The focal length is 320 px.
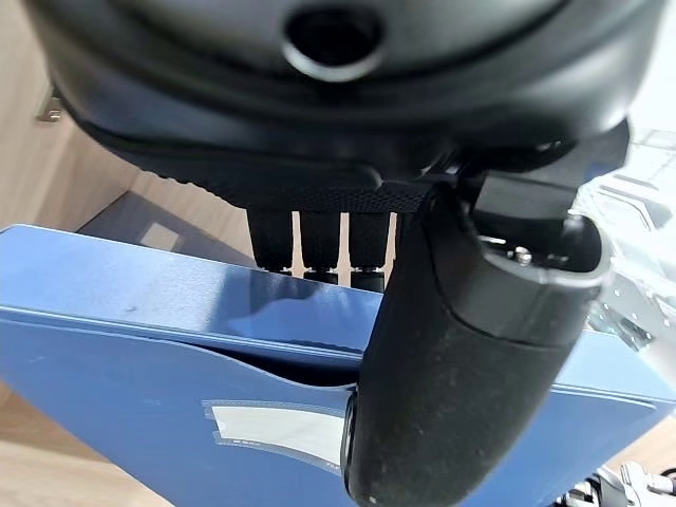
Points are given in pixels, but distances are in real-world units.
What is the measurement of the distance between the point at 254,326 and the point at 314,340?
19 millimetres

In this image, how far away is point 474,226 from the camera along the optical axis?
58mm

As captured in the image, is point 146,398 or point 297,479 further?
point 297,479

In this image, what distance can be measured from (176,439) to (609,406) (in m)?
0.162

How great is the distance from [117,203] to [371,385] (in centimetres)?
56.5

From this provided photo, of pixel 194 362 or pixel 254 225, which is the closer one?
pixel 194 362

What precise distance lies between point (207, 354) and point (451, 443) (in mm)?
69

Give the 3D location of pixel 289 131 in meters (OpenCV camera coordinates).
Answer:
(-0.011, -0.023, 0.054)

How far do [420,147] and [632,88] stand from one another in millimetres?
33

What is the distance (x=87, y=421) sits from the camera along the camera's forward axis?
0.367ft

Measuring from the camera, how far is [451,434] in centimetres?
6.8

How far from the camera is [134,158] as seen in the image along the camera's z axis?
59 mm

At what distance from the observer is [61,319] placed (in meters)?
0.089

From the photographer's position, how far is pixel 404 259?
0.066 metres

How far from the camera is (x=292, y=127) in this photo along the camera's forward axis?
0.053 m

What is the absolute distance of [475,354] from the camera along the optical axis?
2.29 inches

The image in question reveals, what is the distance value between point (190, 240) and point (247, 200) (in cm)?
51.4

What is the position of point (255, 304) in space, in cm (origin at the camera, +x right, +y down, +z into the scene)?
(-3.1, 1.3, 10.3)

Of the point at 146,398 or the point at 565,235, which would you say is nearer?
the point at 565,235

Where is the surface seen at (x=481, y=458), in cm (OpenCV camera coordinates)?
(2.8, 4.2, 7.0)

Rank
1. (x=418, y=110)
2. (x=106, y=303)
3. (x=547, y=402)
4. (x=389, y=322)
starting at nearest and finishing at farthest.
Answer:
1. (x=418, y=110)
2. (x=389, y=322)
3. (x=106, y=303)
4. (x=547, y=402)

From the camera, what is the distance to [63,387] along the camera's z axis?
0.337 ft

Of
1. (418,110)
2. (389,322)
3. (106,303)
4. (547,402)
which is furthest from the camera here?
(547,402)
